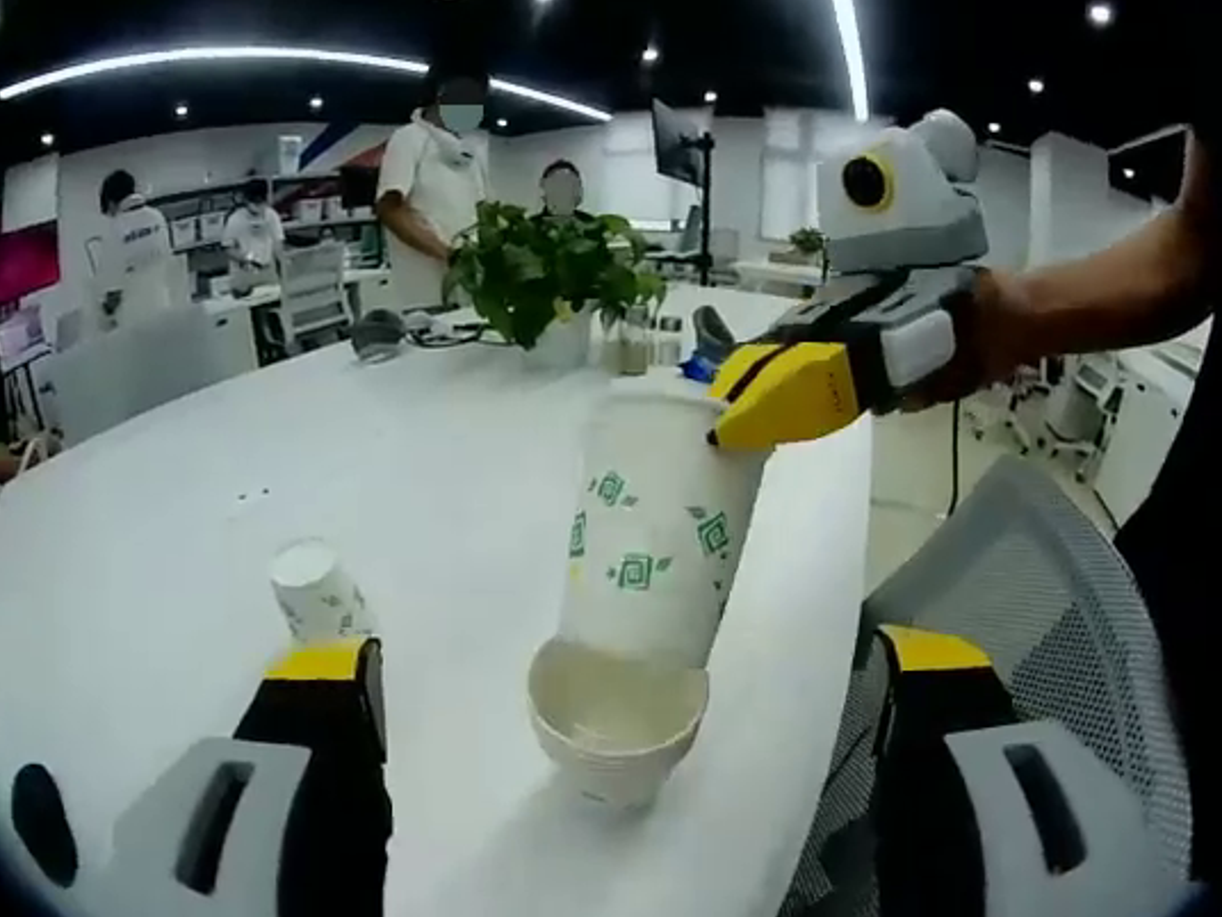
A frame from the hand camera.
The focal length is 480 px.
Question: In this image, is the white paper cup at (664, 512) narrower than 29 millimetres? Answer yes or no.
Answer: no

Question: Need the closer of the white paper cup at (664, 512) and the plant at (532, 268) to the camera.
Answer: the white paper cup

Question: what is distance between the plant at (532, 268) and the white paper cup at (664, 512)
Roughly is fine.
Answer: 673 millimetres

